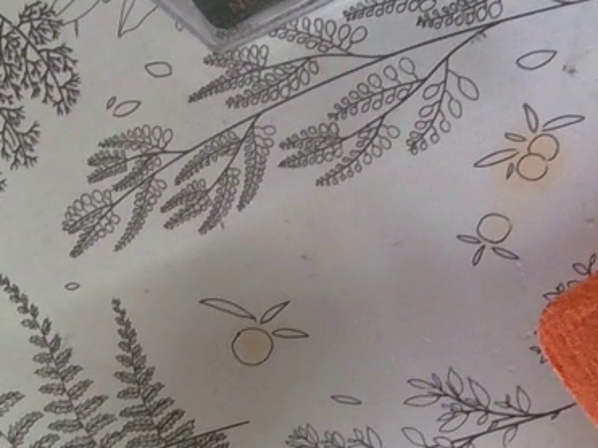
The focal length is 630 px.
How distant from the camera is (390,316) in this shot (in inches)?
4.75

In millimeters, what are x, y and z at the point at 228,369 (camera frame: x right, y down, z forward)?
(-15, 30, 128)

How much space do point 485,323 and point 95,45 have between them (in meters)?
0.094

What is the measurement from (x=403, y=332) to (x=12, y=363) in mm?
86

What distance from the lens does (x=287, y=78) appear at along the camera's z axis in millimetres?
119

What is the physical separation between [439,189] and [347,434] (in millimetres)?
52

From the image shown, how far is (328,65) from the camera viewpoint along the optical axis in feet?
0.386

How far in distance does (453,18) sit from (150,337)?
0.086 metres

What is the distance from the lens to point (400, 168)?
0.117m

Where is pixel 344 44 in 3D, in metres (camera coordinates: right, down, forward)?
(0.008, -0.033, 0.117)

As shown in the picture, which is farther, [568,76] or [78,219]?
[78,219]

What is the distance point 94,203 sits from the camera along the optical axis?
130 mm

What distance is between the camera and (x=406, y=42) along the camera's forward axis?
115 millimetres

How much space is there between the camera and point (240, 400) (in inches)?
5.06

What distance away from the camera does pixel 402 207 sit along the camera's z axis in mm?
118

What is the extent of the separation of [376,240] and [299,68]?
3.6cm

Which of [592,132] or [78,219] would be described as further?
[78,219]

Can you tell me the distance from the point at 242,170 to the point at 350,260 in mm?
27

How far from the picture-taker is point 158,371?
0.131m

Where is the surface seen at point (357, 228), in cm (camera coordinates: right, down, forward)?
(1.1, 0.1, 12.0)
